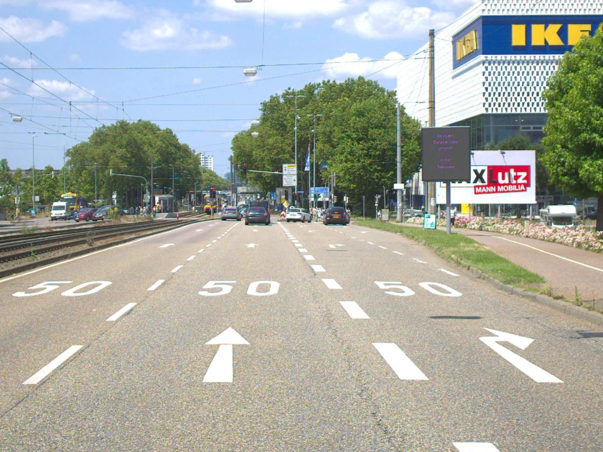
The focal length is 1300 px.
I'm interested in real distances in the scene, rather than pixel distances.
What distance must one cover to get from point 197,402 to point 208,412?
545 millimetres

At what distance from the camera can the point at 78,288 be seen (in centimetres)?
2405

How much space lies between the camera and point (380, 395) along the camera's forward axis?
10797mm

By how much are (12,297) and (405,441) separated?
47.3 ft

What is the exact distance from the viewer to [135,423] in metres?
9.41

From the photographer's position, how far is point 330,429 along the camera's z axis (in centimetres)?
917

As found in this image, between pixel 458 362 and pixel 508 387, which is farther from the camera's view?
pixel 458 362

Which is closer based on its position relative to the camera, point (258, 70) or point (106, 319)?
point (106, 319)

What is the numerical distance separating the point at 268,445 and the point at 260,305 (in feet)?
37.5

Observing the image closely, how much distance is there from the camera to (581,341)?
15.4 meters

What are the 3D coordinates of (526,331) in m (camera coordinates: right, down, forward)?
(2.83, 1.32, 16.39)

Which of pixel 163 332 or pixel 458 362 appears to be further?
pixel 163 332

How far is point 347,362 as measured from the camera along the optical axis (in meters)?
13.1

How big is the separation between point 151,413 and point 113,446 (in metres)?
1.32

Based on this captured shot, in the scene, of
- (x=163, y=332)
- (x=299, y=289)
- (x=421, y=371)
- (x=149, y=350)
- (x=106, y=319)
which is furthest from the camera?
(x=299, y=289)

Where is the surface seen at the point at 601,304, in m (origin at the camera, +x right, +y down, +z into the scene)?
(4.37, 1.13, 18.95)

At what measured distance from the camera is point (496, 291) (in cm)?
2389

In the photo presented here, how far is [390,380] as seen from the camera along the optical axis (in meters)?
11.6

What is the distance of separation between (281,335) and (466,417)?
6102mm

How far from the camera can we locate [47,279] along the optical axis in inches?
1050

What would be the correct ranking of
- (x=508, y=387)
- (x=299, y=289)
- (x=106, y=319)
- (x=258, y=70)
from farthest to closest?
(x=258, y=70), (x=299, y=289), (x=106, y=319), (x=508, y=387)

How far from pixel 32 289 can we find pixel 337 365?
1230 cm

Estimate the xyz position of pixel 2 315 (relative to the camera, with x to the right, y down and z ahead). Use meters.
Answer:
(-4.28, 1.27, 18.50)
